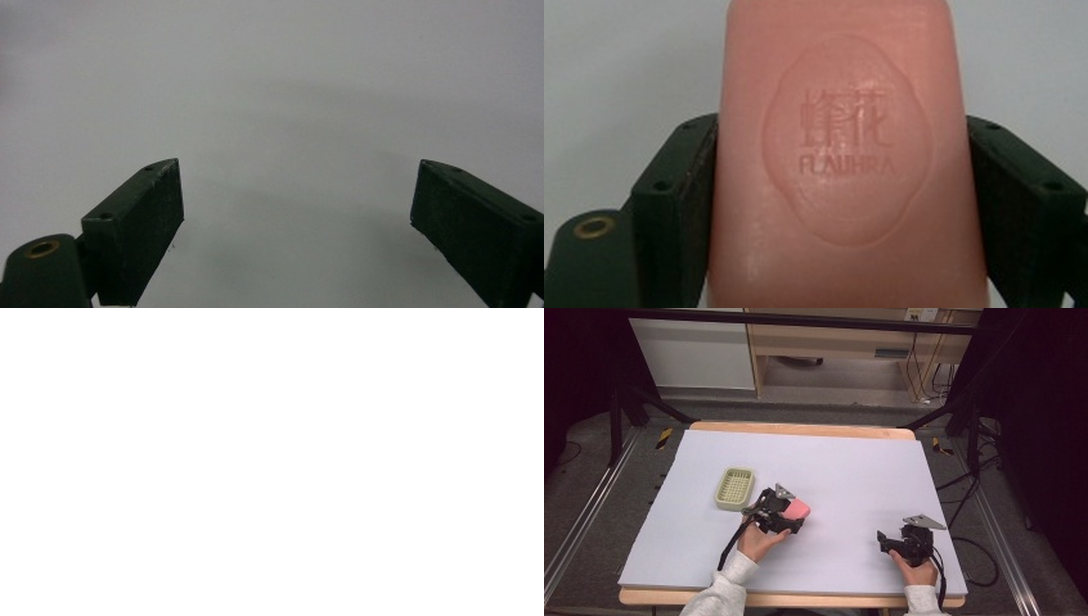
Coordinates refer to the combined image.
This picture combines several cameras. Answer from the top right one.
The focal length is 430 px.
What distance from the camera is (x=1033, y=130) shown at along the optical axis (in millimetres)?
166

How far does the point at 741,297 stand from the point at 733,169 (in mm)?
23

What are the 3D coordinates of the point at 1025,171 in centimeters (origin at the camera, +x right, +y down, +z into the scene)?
(3.6, 0.3, 7.6)

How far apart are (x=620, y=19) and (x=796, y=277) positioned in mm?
134

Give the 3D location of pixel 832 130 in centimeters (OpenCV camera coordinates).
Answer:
(0.3, -0.5, 8.3)

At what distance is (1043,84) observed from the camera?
0.566 ft

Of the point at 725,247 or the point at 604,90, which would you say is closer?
the point at 725,247

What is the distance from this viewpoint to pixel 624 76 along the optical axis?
0.505 feet

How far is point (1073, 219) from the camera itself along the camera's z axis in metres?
0.071

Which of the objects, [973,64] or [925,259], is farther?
[973,64]

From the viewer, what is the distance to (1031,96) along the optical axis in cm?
17.0

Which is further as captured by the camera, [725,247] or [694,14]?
[694,14]

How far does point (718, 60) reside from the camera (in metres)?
0.160

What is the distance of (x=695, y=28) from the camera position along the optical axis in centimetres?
16.3

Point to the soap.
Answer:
[846, 171]

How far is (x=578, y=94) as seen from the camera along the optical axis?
5.91 inches

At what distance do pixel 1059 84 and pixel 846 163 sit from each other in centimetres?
13.2

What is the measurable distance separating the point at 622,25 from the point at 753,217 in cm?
12.0
